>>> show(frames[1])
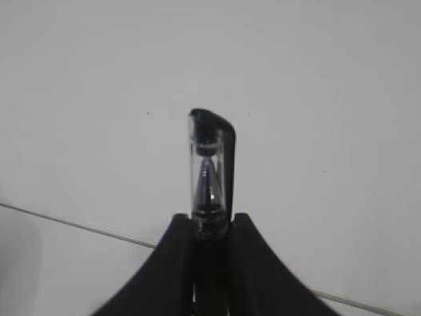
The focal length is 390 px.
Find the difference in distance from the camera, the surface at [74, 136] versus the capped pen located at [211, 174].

13.8 inches.

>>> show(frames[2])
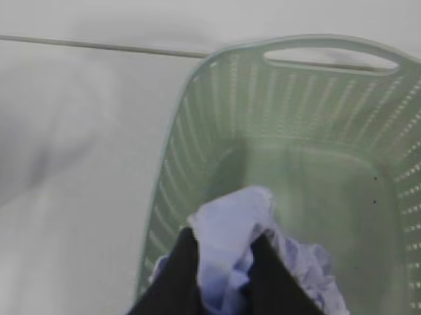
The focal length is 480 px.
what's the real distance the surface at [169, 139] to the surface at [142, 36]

5.7 inches.

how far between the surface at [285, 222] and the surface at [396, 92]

3.9 inches.

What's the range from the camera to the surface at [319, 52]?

12.8 inches.

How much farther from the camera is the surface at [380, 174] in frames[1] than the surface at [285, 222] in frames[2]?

3.3 inches.

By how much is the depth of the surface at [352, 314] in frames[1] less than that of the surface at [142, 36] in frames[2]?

2.0 inches.

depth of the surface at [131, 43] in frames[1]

24.1 inches.

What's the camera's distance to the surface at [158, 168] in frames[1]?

15.8 inches.

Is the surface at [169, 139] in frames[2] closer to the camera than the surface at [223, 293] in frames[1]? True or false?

False.

